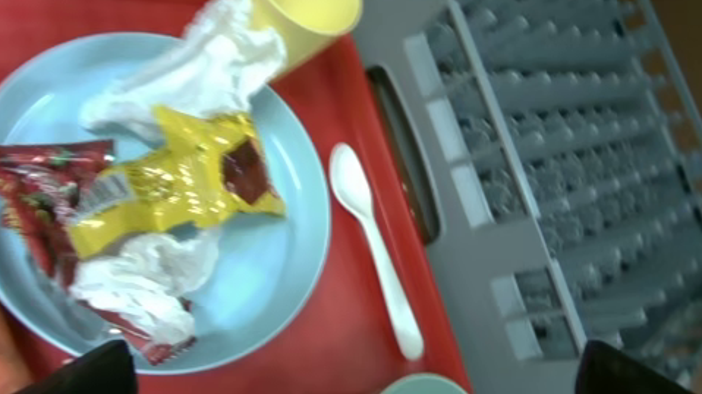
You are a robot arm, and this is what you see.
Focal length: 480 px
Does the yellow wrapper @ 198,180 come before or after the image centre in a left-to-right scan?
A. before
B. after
A.
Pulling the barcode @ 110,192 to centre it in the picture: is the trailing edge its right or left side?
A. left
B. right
A.
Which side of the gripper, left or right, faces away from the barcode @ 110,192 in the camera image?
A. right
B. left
A.
